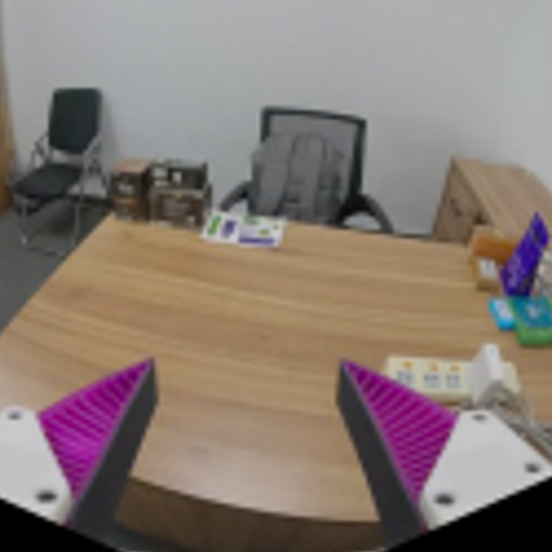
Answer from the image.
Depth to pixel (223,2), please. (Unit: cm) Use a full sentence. Pixel (223,2) lies at roughly 149.4 centimetres from the camera.
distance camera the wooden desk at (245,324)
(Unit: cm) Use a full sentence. Along the camera's viewing axis, the wooden desk at (245,324) is 72.4 centimetres out.
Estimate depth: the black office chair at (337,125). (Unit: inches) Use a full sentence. The z-distance from the camera to the black office chair at (337,125) is 54.9 inches.
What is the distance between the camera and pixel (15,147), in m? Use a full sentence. Looking through the camera, pixel (15,147) is about 2.088 metres away.
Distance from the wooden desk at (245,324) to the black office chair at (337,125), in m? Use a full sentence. The black office chair at (337,125) and the wooden desk at (245,324) are 0.989 metres apart.
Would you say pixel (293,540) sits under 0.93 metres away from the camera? Yes.
